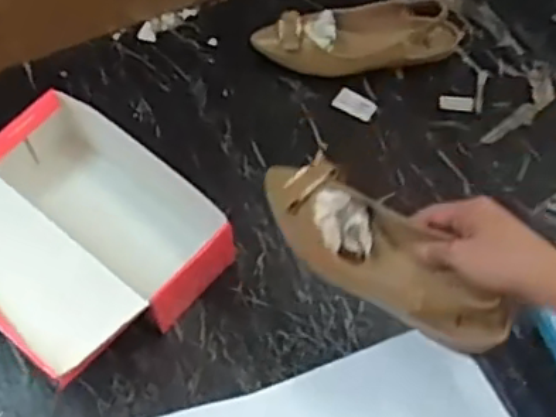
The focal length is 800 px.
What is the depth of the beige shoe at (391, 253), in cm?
72.4
